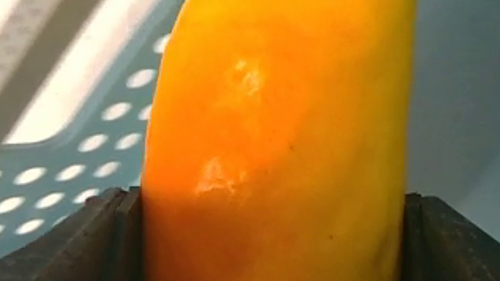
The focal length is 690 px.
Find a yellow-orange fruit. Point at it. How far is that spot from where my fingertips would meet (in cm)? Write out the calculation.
Where the fingertips would meet: pixel (271, 204), depth ≈ 14.9 cm
Yellow-orange fruit: pixel (276, 169), depth ≈ 12.0 cm
Ahead = object depth - fingertip depth = 12.0 - 14.9 = -2.9 cm
Right of the fingertips ≈ 0.2 cm
Down from the fingertips ≈ -1.0 cm
Distance = √(ahead² + right² + down²) = √((-2.9)² + 0.2² + (-1.0)²) = 3.1 cm
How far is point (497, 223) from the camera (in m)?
0.191
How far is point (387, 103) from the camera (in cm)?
12.6
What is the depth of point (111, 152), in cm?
23.0
